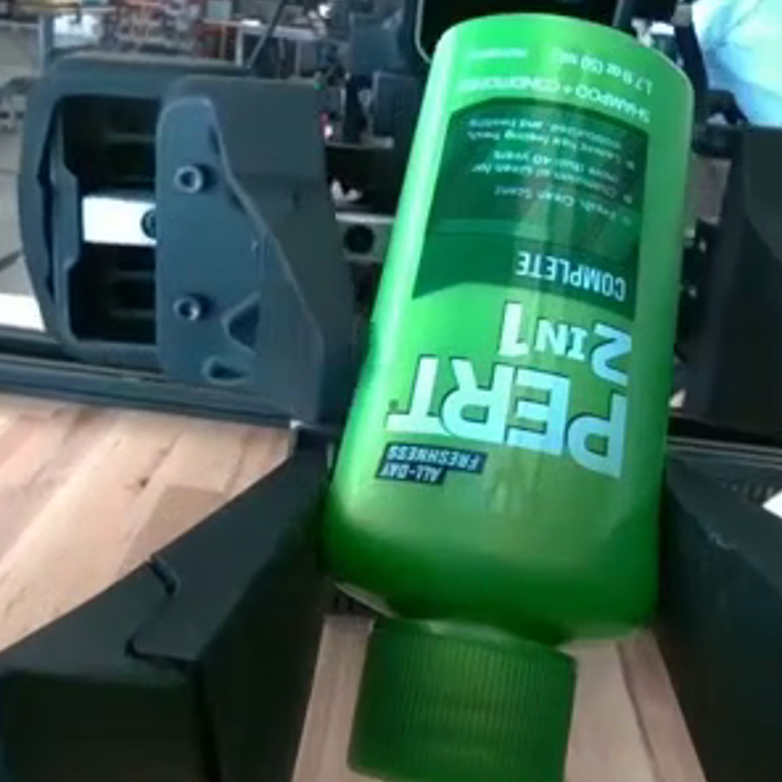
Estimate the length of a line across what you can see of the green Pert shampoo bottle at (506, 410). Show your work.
True size ≈ 3.7 cm
Endpoints: (356, 398), (664, 423)
Size in the image = √((664 − 356)² + (423 − 398)²) = 309 px
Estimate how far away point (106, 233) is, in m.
0.172
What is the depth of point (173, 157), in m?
0.156
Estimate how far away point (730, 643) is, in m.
0.080
